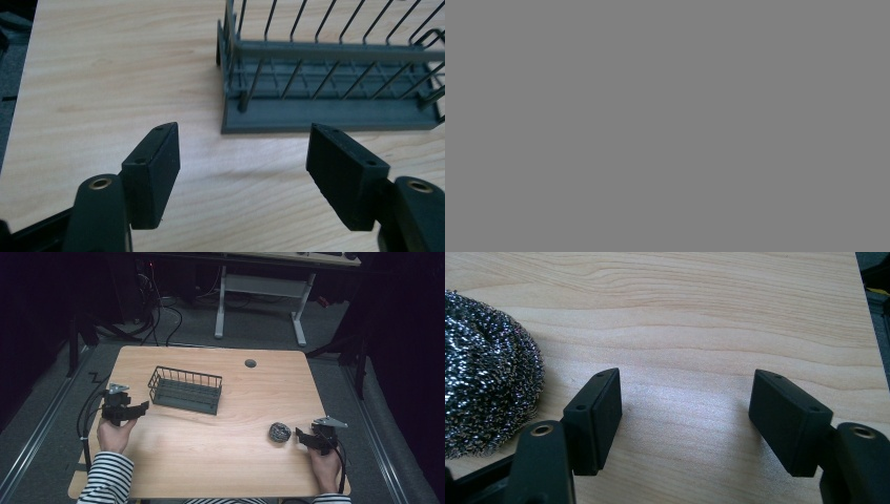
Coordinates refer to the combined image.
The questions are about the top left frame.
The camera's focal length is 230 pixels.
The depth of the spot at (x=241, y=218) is 18.6 centimetres.
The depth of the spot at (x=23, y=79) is 22.8 centimetres.
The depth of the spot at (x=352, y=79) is 25.5 centimetres.
